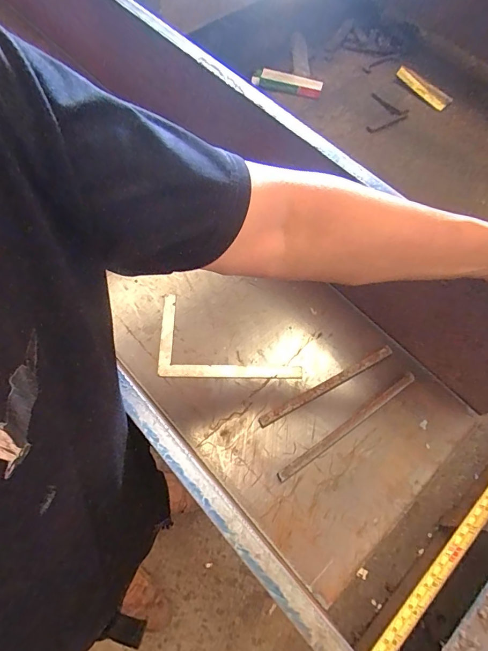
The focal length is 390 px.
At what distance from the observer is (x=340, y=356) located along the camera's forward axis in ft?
2.061

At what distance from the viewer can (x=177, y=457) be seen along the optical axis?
1.137 ft

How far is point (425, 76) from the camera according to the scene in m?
2.133

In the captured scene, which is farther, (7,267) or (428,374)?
(428,374)

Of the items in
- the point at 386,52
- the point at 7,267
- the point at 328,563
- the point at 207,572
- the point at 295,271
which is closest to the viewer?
the point at 7,267

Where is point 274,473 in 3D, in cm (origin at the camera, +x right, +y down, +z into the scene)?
(4.4, 21.3, 55.6)

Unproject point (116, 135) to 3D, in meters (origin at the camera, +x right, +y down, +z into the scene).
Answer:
(-0.077, -0.114, 0.231)

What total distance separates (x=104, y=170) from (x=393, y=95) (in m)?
2.383

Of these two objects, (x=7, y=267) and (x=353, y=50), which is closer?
(x=7, y=267)

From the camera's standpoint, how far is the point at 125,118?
0.238 metres

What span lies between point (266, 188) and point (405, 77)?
7.550 ft

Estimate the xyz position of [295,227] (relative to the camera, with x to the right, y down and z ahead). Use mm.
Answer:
(43, -82, 324)

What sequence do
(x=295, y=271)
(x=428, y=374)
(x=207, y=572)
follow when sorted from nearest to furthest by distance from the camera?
1. (x=295, y=271)
2. (x=428, y=374)
3. (x=207, y=572)

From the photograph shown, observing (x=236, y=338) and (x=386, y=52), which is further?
(x=386, y=52)

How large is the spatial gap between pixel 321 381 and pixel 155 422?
1.056ft

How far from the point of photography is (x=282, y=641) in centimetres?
113.4

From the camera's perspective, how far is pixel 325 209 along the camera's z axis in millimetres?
318

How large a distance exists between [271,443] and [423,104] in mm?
2239

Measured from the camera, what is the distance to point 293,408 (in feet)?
1.952

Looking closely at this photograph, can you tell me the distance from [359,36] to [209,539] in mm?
2633

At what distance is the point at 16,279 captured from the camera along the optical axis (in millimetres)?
204

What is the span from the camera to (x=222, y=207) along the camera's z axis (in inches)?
10.92

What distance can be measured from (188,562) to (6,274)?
4.199ft
